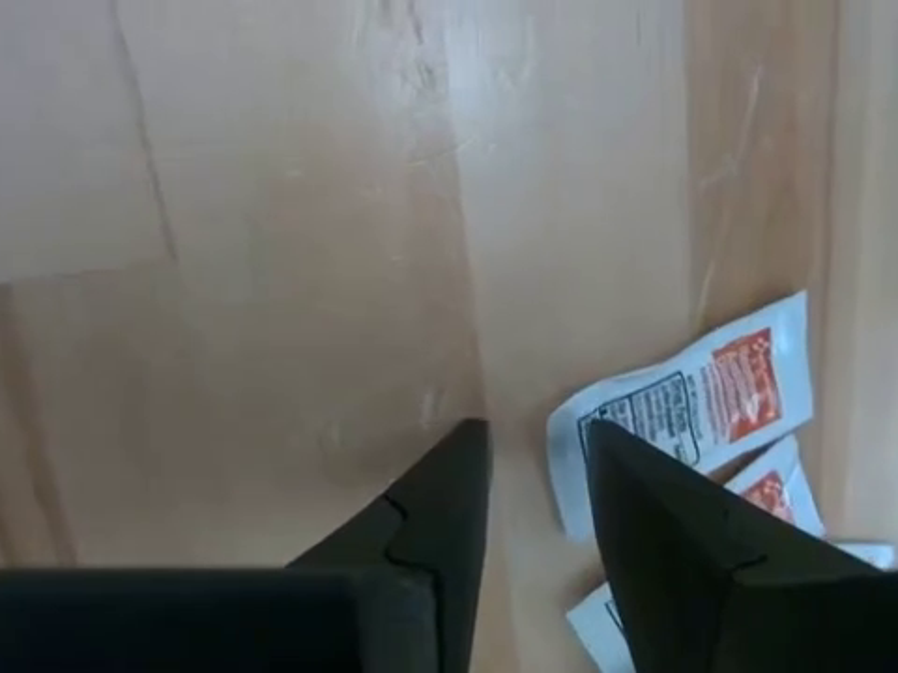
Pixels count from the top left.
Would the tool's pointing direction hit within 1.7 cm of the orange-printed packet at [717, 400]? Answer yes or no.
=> no
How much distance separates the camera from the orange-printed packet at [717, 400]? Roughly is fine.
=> about 12 cm
